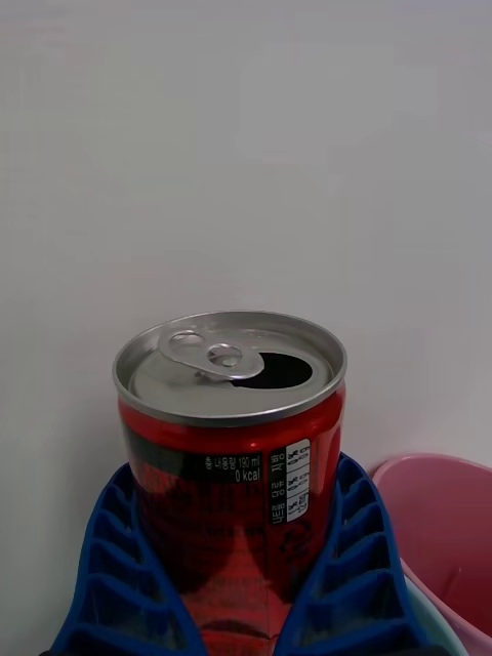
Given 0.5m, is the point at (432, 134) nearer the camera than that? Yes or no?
Yes
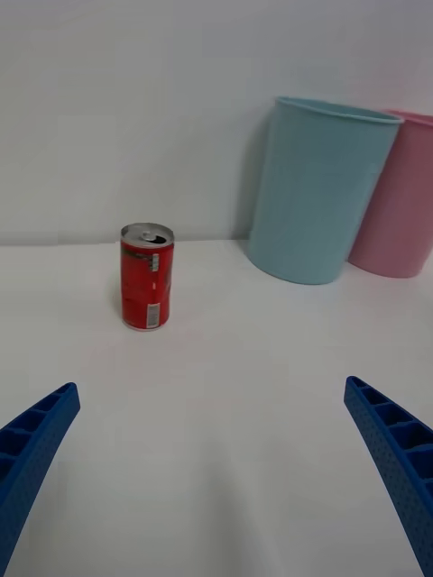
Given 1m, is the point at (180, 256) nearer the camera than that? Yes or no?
Yes
